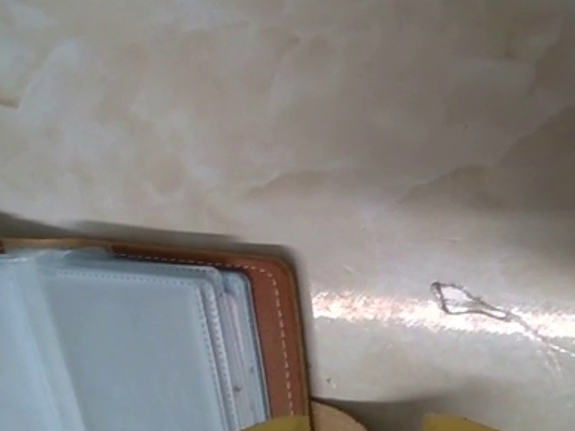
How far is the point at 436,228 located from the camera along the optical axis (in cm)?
12.5

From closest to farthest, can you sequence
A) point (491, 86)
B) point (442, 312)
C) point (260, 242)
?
point (491, 86)
point (442, 312)
point (260, 242)

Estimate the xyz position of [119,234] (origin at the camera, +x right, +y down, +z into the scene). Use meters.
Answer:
(-0.048, 0.005, 0.175)

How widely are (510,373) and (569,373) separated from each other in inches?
0.51

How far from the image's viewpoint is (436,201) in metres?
0.123

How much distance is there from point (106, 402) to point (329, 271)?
8.8 cm

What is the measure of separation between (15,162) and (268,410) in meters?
0.107

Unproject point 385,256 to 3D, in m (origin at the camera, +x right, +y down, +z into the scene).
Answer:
(0.023, 0.009, 0.133)

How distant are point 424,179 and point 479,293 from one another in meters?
0.028

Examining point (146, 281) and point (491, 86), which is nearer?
point (491, 86)

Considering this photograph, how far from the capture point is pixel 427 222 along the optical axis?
0.412 ft

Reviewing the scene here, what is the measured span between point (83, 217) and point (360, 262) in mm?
88

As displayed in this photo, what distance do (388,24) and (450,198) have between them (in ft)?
0.124

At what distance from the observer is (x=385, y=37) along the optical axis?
4.63 inches

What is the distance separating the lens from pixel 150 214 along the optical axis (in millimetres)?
166

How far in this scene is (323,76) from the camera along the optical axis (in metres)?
0.128

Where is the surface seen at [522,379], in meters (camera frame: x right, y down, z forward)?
(0.053, 0.037, 0.125)

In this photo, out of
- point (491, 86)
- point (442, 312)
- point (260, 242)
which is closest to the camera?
point (491, 86)

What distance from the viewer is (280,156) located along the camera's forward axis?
139 mm

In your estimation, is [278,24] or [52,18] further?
[52,18]

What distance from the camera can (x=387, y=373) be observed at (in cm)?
14.3

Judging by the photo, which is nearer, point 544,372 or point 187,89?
point 544,372

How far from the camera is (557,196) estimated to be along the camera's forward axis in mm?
110
